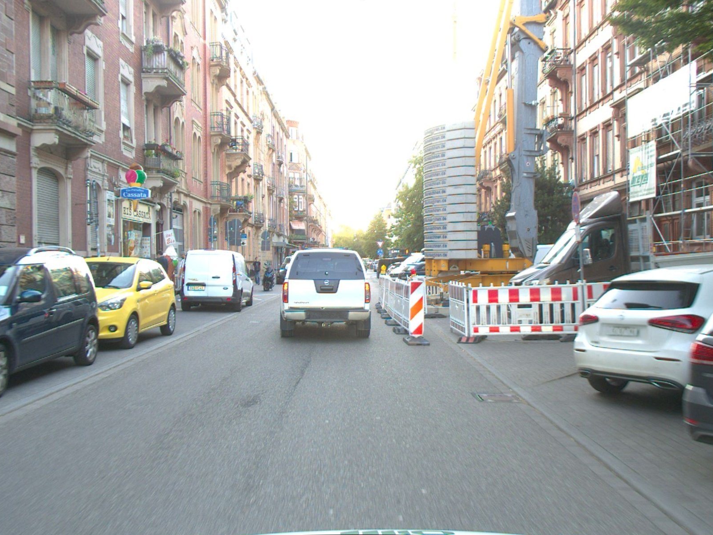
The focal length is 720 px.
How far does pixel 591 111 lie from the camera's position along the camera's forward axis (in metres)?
37.0

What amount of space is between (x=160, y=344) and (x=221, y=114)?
29.9 m

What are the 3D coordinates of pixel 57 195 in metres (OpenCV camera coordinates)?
(-7.97, -1.82, 19.17)

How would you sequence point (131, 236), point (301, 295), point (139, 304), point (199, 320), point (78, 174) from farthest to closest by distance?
point (131, 236) > point (78, 174) > point (199, 320) > point (301, 295) > point (139, 304)

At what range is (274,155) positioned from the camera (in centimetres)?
7037

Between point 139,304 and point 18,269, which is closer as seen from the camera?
point 18,269

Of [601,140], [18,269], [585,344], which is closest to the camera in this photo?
[585,344]

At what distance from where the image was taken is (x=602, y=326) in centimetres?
795

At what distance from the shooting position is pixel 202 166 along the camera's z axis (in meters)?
36.8

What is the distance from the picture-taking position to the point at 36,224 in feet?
57.0

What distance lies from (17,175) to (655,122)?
21737 mm

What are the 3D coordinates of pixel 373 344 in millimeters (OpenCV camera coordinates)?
(327, 1406, 13789)

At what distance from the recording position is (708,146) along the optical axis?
2268 cm

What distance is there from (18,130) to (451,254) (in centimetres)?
1260

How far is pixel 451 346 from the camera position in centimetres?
1371

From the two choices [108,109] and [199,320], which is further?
[108,109]

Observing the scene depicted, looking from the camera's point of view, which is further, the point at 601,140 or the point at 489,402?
the point at 601,140

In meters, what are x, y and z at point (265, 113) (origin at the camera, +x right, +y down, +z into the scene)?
(-7.91, -12.72, 62.57)

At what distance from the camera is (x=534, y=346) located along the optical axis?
42.5ft

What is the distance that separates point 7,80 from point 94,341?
810 cm

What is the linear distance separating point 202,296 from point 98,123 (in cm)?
605

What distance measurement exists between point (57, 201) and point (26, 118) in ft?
9.12

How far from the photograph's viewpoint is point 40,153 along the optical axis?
57.8 feet
